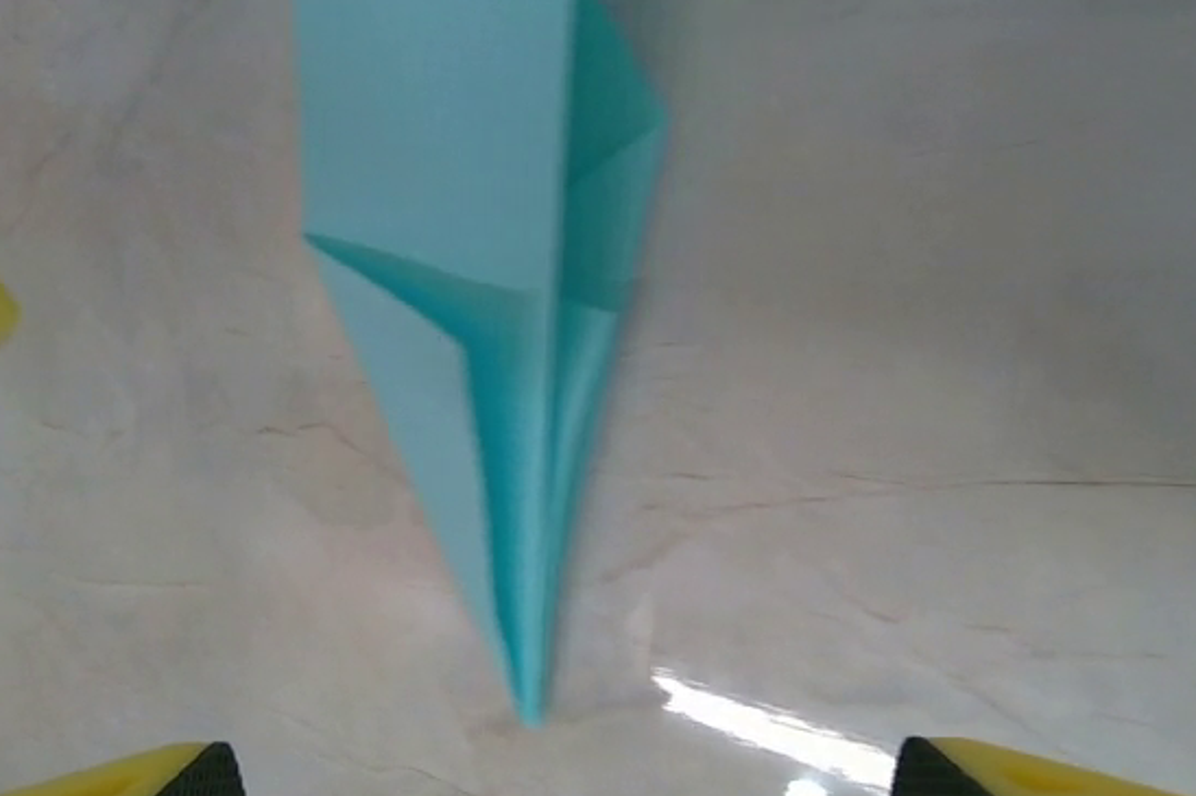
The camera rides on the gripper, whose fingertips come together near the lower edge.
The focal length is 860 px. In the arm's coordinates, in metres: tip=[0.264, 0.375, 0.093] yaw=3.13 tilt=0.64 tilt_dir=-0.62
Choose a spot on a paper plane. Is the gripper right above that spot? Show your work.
Paper plane: pixel (498, 262)
Spot straight below the gripper: (788, 603)
Error right in the picture ≈ -0.064 m
Error up in the picture ≈ 0.067 m
Picture right, in the arm's axes = (cos(yaw), sin(yaw)) = (cos(3.13), sin(3.13)) = (-1.000, 0.012)
Picture up, in the arm's axes = (-sin(yaw), cos(yaw)) = (-0.012, -1.000)
Move = error right × picture right + error up × picture up = -0.064 × (-1.000, 0.012) + 0.067 × (-0.012, -1.000) = (0.063, -0.068) m
Target = tip + move = (0.264, 0.375) + (0.063, -0.068) = (0.327, 0.307) m
Length of the move = √(0.063² + (-0.068)²) = 0.093 m
Lined up (within 0.02 m)? 0.093 ≥ 0.02, so no
